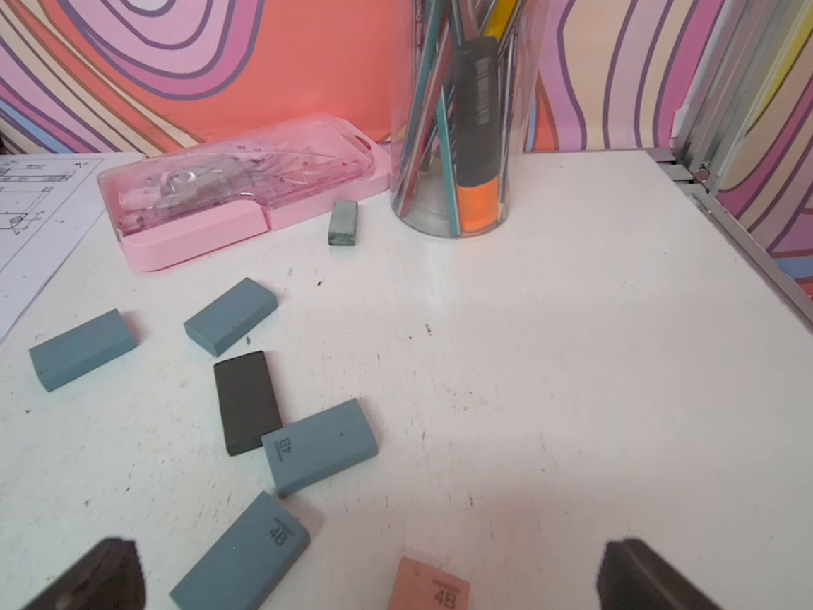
the pink case at (314, 136) distance along gripper axis: 33.5 cm
gripper line to the pink case at (314, 136), vertical (wrist cam): Up: 2.4 cm
lateral correction for the pink case at (314, 136): Left
